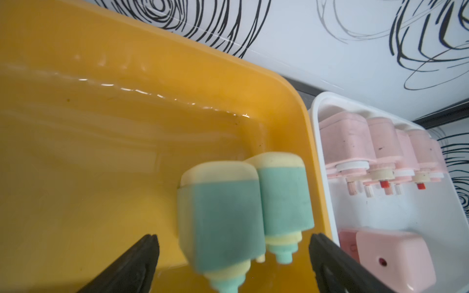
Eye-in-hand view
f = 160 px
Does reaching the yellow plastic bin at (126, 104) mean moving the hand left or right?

Pretty sure it's left.

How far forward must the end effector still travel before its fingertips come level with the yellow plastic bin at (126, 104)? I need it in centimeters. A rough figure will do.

I'd say 11 centimeters.

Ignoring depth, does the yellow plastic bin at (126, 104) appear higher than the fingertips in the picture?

Yes.

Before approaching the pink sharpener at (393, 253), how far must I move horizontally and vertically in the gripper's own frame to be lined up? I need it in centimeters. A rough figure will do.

Move 18 centimeters right and 9 centimeters down.

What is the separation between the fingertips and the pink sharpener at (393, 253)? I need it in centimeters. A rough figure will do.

I estimate 21 centimeters.

